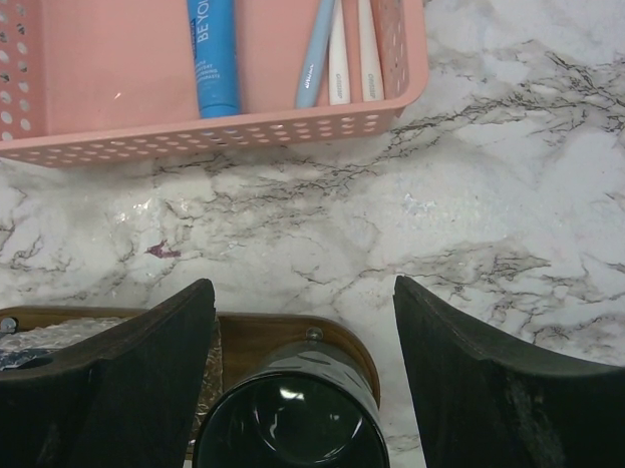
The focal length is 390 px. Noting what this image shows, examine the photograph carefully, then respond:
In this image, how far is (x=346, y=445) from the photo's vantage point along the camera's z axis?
24.5 centimetres

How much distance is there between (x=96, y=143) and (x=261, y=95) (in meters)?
0.12

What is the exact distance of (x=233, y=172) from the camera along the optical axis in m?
0.30

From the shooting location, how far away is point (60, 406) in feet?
0.20

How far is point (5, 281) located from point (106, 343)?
1.003 feet

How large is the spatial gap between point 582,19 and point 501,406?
1.099ft

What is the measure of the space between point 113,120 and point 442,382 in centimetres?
31.4

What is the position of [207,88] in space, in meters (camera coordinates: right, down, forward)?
(-0.074, -0.102, 0.276)

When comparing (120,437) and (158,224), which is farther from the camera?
(158,224)

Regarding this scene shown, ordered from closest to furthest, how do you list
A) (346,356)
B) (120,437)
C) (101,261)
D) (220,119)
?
(120,437) → (220,119) → (346,356) → (101,261)

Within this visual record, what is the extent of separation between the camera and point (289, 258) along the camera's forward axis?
29.6 cm

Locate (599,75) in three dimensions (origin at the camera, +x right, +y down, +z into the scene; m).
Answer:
(0.209, -0.116, 0.281)

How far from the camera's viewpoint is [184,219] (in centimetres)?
30.5

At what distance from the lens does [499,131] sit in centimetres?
28.5

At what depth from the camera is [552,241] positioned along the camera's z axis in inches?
10.96

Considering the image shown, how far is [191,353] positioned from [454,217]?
0.730ft

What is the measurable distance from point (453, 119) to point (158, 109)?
0.742ft

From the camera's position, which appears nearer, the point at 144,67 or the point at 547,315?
the point at 547,315

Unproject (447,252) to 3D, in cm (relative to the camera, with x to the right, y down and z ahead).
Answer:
(9.9, 1.3, 28.5)

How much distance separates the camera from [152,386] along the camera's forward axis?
0.311 feet

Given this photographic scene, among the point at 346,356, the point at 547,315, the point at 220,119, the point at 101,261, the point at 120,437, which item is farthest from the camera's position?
the point at 101,261

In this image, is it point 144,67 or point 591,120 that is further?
point 144,67

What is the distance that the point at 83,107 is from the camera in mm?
313
